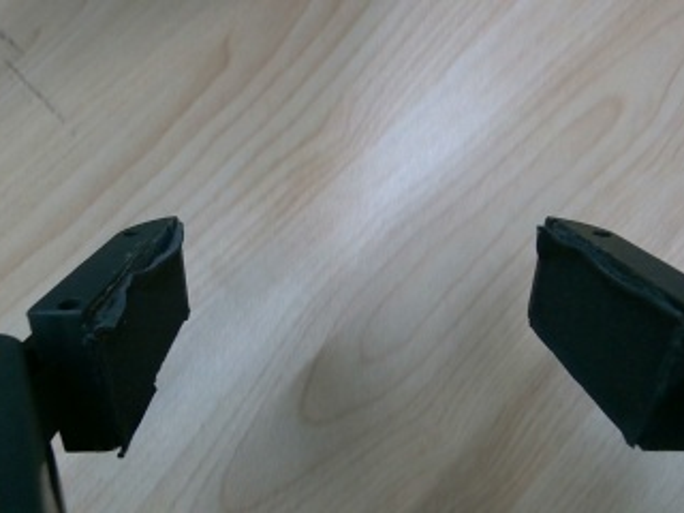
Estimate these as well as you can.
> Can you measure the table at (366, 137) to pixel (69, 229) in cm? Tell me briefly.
Straight-line distance, the table at (366, 137) to pixel (69, 229): 11.0 centimeters.
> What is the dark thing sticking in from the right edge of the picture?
It looks like one of the gripper's own fingers, with a dark, blocky pad.
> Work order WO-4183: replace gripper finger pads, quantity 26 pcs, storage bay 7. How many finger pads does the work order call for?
The work order calls for 26 pcs.
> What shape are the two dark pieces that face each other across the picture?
Blocky and roughly rectangular
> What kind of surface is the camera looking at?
It is looking at a pale surface with a wood-grain pattern.
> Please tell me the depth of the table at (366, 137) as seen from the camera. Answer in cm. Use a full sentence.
Relative to the camera, the table at (366, 137) sits at a depth of 15.0 centimeters.
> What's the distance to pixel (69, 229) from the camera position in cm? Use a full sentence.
Pixel (69, 229) is at a depth of 16.2 centimeters.
